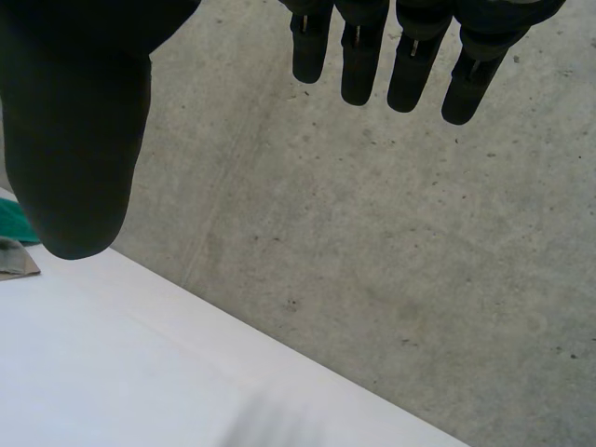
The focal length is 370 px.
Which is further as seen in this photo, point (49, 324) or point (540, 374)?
point (540, 374)

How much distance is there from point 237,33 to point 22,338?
0.580 meters

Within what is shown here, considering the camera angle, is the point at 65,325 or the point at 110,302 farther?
the point at 110,302

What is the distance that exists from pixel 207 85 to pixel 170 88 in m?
0.076

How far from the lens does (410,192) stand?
0.613 metres

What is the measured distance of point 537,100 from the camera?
56.6 centimetres

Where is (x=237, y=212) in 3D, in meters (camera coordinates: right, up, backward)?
(-0.107, 0.014, -0.682)

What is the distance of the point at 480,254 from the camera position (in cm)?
59.1

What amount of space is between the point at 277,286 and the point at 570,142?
525mm

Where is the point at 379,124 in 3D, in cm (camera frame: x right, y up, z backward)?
(14.3, 16.3, -62.0)

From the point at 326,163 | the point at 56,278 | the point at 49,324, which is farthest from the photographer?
the point at 326,163

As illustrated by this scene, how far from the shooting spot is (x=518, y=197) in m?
0.576

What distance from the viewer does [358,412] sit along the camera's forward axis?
1.810 feet

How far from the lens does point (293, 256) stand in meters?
0.661

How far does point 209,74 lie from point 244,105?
9.4 cm

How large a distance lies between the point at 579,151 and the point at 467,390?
418mm

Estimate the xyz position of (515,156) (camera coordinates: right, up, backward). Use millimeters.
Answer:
(349, 101, -576)

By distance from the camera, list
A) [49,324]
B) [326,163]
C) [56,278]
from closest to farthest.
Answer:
[49,324]
[56,278]
[326,163]

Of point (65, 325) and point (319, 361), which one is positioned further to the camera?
point (319, 361)

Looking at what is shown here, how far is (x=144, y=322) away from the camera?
0.530m

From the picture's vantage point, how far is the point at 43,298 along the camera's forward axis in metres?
0.475

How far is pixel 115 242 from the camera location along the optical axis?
740 mm
